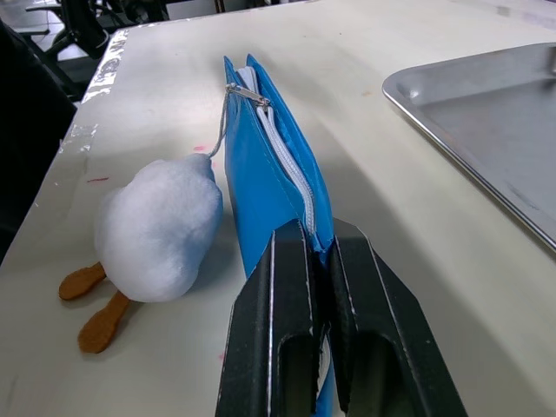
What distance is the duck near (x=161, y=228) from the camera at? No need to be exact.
155 mm

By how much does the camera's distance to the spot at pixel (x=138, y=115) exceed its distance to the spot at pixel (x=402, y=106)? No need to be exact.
83 mm

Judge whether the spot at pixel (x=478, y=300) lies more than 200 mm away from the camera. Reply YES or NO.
NO

